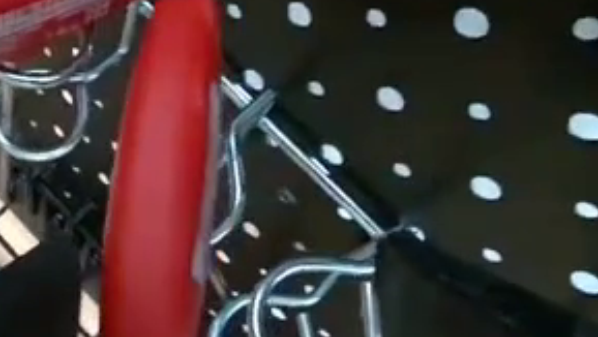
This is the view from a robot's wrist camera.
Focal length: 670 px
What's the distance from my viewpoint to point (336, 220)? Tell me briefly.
That's 6.7 inches.
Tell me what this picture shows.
It is a close-up of a smooth red object among curved metal hooks and a metal rod, in front of a dark panel dotted with light spots.
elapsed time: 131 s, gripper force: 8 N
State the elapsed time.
131 s
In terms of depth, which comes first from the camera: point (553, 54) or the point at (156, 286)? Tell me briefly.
That's the point at (156, 286).
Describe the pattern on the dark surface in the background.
It is covered with rows of light, roundish spots that look like holes.
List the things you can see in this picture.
There is a long red object, several bent shiny metal wires or hooks, a straight metal rod, some black parts and a dark surface with light spots.
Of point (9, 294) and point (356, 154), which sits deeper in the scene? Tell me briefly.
Looks like point (356, 154).
